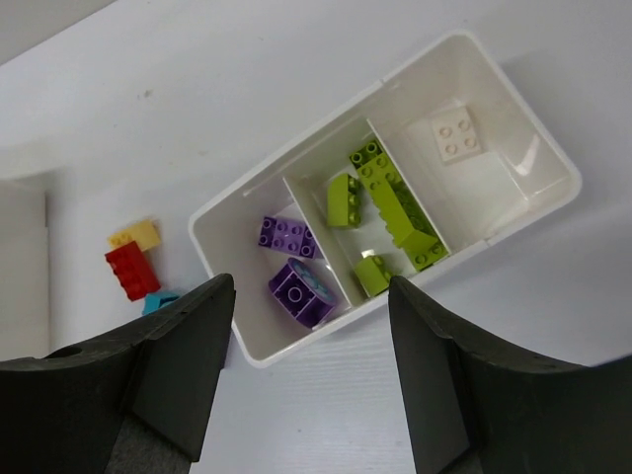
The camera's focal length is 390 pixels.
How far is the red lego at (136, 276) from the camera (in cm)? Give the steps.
True size ≈ 6.0 cm
Edge pixels: (119, 247), (146, 293)
Apparent size = sqrt((146 - 119)^2 + (293 - 247)^2) = 53 px
Depth = focal length * true size / apparent size = 390 * 6.0 / 53 = 44.2 cm
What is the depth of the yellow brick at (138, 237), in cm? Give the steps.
True size ≈ 4.9 cm
Edge pixels: (115, 248), (155, 230)
Apparent size = sqrt((155 - 115)^2 + (248 - 230)^2) = 44 px
Depth = focal length * true size / apparent size = 390 * 4.9 / 44 = 43.4 cm
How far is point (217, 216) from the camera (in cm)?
34.3
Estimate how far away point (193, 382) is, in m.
0.103
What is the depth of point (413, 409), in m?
0.107
